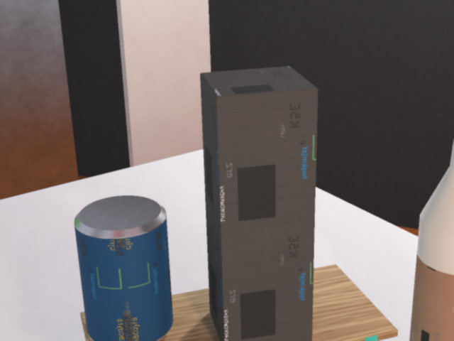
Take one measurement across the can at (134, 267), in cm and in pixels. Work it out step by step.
True span ~ 7.1 cm
Edge pixels: (80, 271), (169, 266)
Span in the image = sqrt((169 - 80)**2 + (271 - 266)**2) = 89 px
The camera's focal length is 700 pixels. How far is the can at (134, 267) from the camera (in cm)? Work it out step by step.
Depth = focal length * true span / span in the image = 700 * 7.1 / 89 = 55.8 cm
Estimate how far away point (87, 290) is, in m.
0.564
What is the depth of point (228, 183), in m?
0.509
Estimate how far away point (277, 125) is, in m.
0.500
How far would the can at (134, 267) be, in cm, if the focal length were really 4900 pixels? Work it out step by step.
Depth = focal length * true span / span in the image = 4900 * 7.1 / 89 = 390.9 cm
